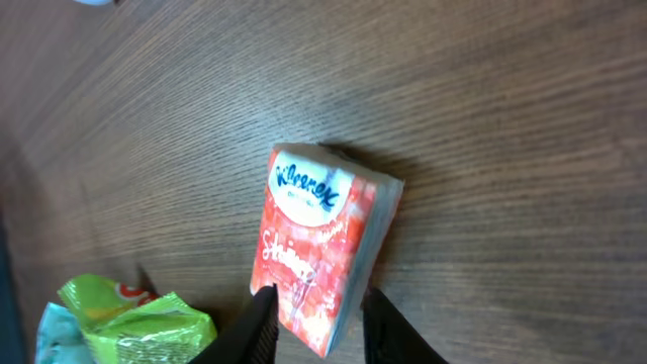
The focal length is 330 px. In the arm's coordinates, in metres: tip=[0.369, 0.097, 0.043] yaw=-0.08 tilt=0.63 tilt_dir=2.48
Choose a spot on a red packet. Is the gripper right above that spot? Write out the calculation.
Red packet: at (331, 198)
Going straight down, the gripper lands at: (356, 274)
Offset right in the picture ~ -0.009 m
Offset up in the picture ~ 0.027 m
Picture right, in the arm's axes = (cos(yaw), sin(yaw)) = (cos(-0.08), sin(-0.08)) = (0.997, -0.080)
Picture up, in the arm's axes = (-sin(yaw), cos(yaw)) = (0.080, 0.997)
Move = offset right * picture right + offset up * picture up = -0.009 * (0.997, -0.080) + 0.027 * (0.080, 0.997) = (-0.007, 0.028) m
Goal = tip + move = (0.369, 0.097) + (-0.007, 0.028) = (0.362, 0.125) m
Length of the move = sqrt((-0.007)**2 + 0.028**2) = 0.029 m
Lined up (within 0.02 m)? 0.029 >= 0.02, so no
